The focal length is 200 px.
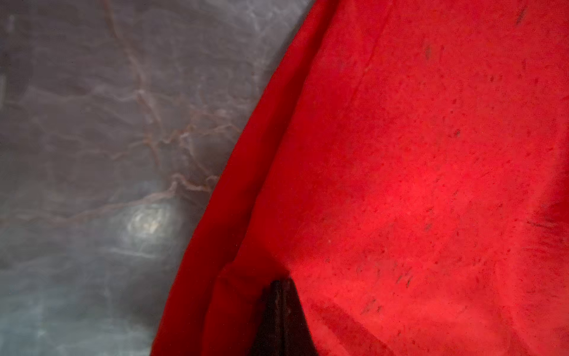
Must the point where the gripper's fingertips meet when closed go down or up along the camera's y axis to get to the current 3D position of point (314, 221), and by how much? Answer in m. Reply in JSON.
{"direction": "up", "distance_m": 0.032}

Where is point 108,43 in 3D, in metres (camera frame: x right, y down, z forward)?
(-0.053, -0.038, 0.061)

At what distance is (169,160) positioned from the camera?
0.074 meters

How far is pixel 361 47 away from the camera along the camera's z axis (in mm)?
77

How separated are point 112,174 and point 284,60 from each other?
0.237ft

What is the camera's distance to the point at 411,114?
0.089 metres

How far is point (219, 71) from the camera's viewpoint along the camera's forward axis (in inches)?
2.79

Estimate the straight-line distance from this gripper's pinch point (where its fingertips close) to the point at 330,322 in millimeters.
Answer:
35

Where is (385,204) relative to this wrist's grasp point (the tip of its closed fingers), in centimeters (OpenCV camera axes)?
(5.1, -3.8, 0.3)

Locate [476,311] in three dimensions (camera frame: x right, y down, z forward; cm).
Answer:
(12.6, 8.1, 12.9)

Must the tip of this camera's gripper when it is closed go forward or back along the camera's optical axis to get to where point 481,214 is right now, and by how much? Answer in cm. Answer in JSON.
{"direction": "forward", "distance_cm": 2.1}

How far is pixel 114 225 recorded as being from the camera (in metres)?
0.075

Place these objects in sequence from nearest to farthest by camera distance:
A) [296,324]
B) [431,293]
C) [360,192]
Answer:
[296,324] → [360,192] → [431,293]

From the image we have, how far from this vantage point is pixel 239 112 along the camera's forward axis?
76mm

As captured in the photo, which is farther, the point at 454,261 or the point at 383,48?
the point at 454,261

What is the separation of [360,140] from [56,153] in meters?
0.109

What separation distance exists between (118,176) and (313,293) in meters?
0.095

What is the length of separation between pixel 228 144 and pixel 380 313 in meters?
0.118

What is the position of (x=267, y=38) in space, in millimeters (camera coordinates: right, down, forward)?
(-5, -47, 72)

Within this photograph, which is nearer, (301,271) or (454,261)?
(301,271)

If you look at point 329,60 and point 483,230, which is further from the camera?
point 483,230

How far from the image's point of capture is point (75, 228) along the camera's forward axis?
71mm

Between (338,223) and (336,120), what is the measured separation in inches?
1.69

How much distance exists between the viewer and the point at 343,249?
0.096m

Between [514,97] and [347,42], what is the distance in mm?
96

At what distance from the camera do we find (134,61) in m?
0.064

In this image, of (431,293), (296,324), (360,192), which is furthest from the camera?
(431,293)
